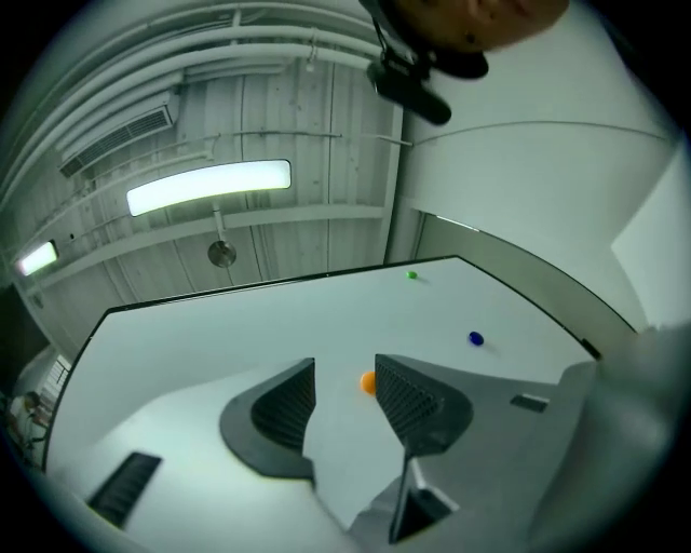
[INFO] the orange magnet depth from viewpoint: 0.17 metres.
[INFO] the green magnet range from camera: 0.42 metres.
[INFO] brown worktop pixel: Not in view.
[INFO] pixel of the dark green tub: No dark green tub in this image.
